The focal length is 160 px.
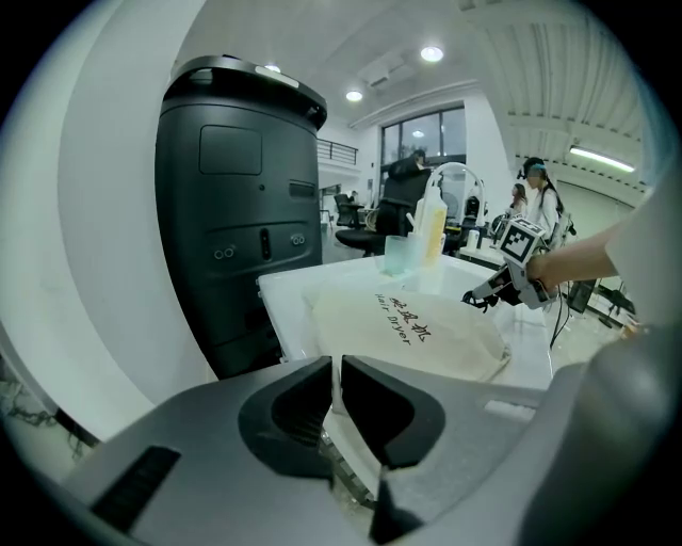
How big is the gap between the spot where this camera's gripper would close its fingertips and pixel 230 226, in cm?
39.9

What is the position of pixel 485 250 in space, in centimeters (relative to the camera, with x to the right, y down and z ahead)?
(119.3, -20.6, 105.1)

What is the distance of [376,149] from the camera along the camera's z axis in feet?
16.26

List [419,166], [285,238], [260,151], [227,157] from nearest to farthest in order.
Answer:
[227,157] → [260,151] → [285,238] → [419,166]

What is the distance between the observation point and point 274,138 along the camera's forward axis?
0.34m

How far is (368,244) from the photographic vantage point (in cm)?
107.9

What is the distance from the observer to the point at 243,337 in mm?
433

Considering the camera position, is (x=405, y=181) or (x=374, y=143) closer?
(x=405, y=181)

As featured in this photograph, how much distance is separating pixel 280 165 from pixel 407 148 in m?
6.07

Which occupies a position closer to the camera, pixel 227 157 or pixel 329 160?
pixel 227 157

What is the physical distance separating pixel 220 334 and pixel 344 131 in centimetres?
734.6

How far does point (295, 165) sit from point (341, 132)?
6.81 meters

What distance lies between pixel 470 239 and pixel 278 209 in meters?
1.16

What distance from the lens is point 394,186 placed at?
4.352 feet

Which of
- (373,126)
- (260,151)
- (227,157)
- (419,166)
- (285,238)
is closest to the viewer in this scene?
(227,157)

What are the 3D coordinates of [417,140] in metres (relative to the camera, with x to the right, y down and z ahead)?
(2.492, -4.373, 4.010)

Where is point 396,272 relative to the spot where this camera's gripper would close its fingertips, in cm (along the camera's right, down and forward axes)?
(15.5, -6.1, 33.7)

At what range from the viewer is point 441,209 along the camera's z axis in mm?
449

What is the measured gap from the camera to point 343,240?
1.21 m

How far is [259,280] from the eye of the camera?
307 millimetres

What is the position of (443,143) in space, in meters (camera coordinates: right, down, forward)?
(3.031, -3.858, 3.434)

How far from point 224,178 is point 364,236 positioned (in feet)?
3.12

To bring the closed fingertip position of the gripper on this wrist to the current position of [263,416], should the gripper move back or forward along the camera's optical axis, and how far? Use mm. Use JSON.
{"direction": "back", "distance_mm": 68}

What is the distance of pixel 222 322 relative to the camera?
0.38 metres

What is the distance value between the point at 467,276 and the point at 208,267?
2.660 feet

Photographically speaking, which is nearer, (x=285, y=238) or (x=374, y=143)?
(x=285, y=238)

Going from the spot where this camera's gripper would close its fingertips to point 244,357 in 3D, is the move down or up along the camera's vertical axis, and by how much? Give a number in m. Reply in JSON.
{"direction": "down", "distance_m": 0.217}
